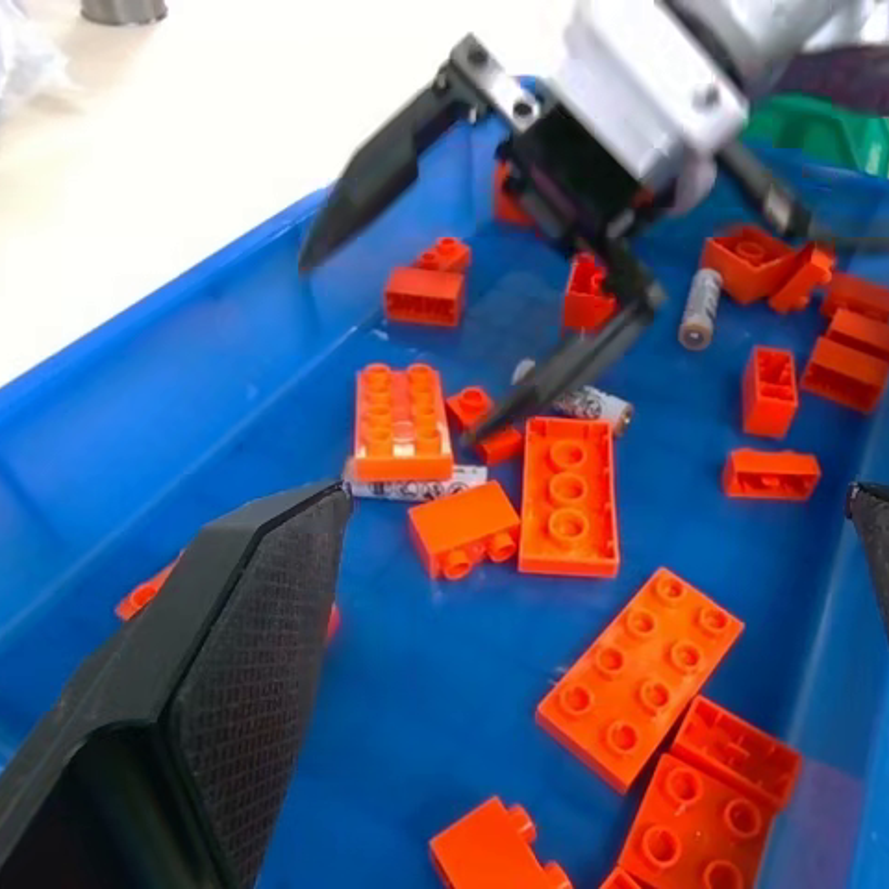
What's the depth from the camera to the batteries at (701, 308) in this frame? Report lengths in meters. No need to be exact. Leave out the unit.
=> 0.29
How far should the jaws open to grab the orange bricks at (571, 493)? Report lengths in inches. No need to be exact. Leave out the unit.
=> 1
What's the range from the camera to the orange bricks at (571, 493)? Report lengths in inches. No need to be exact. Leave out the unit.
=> 9
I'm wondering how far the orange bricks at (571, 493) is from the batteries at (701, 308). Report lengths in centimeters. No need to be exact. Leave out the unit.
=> 11
